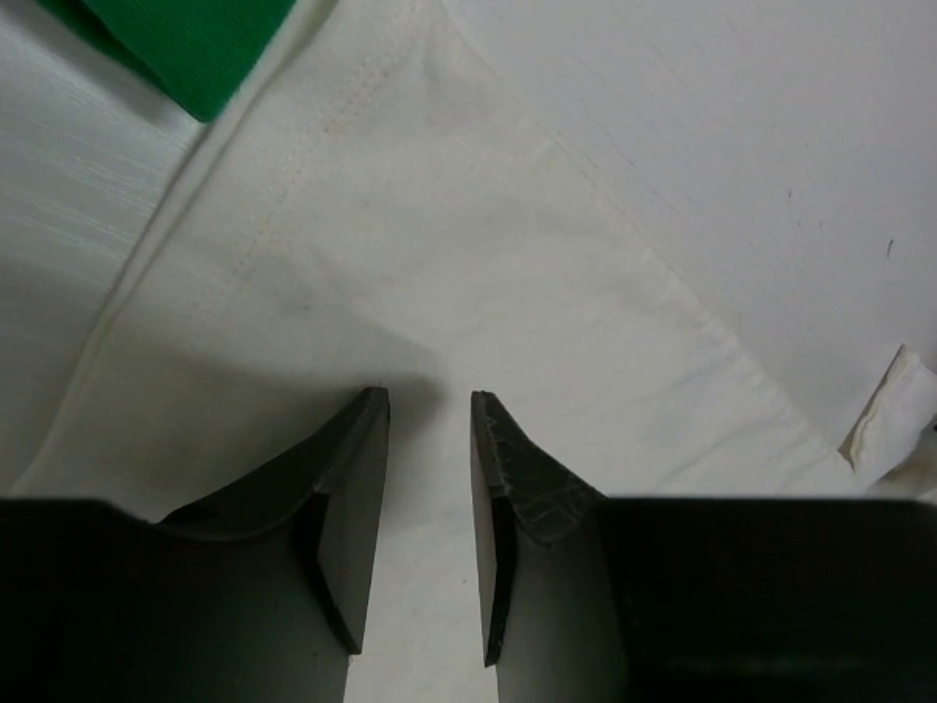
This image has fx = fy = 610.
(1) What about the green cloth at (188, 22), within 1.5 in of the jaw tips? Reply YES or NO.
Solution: NO
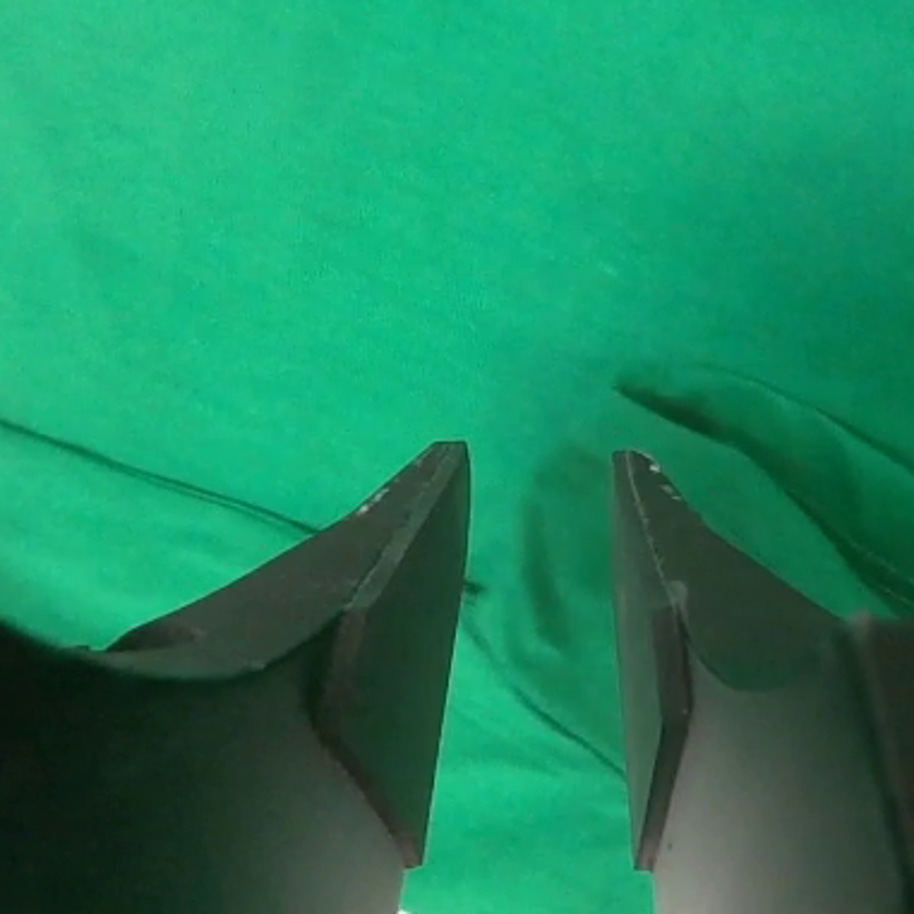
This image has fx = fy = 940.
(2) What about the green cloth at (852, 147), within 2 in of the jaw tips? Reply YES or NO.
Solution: NO
